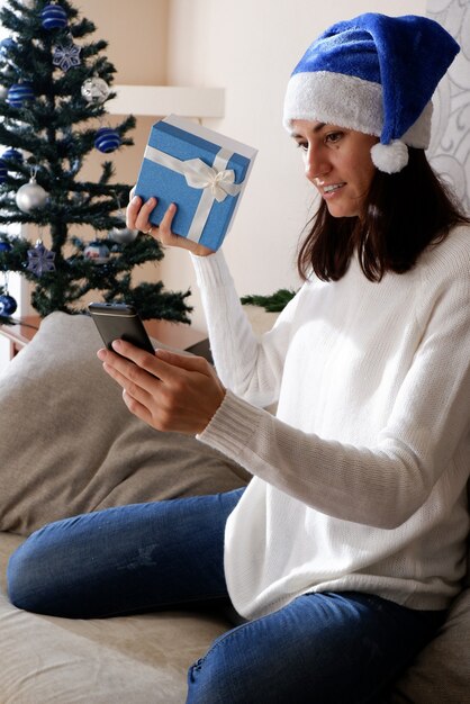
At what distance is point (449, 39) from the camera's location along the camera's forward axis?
4.84 feet

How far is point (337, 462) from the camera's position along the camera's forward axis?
1250mm

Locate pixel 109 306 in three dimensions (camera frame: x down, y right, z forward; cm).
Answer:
(-6, -16, 129)

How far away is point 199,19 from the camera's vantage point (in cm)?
345

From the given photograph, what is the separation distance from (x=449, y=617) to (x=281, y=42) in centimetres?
202

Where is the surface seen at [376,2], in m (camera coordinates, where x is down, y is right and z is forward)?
(-0.87, 0.35, 2.47)

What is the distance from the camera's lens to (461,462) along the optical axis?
1.43 m

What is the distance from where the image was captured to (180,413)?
121 centimetres

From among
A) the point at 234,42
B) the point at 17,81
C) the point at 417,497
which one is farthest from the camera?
the point at 234,42

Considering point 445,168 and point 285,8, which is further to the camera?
point 285,8

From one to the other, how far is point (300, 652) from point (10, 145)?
69.4 inches

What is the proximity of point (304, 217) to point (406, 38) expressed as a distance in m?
1.47

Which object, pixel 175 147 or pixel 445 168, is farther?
pixel 445 168

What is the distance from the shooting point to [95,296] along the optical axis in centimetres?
355

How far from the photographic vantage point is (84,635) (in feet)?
5.10

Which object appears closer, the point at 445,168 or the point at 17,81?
the point at 445,168

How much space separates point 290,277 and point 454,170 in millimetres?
979

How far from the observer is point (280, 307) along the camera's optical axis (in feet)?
8.14

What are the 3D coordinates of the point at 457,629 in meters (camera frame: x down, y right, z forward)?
(0.39, 0.31, 1.40)

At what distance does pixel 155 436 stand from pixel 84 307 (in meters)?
1.12

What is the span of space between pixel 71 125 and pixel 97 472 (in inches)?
42.7

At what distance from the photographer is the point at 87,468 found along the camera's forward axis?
80.1 inches

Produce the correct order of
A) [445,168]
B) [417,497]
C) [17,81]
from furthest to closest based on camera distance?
[17,81] → [445,168] → [417,497]
